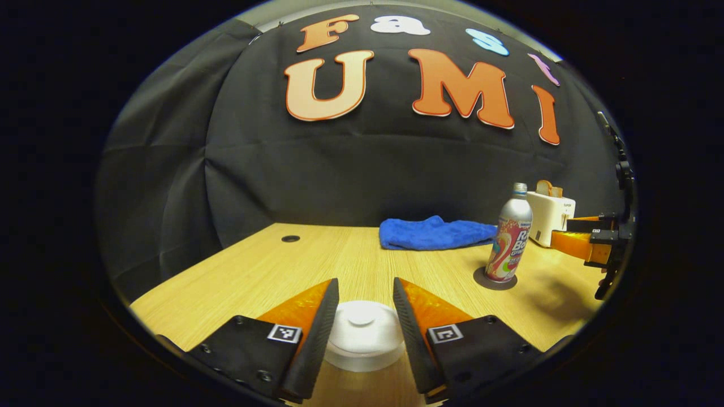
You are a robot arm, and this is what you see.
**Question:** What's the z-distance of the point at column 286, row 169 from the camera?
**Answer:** 0.54 metres

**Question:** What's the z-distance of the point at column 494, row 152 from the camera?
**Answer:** 0.43 metres

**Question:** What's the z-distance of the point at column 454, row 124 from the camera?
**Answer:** 0.43 metres

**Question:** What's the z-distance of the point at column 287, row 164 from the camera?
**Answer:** 0.53 metres

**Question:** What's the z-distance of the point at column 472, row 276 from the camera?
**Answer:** 0.28 metres

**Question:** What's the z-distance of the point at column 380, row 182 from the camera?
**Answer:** 0.54 metres

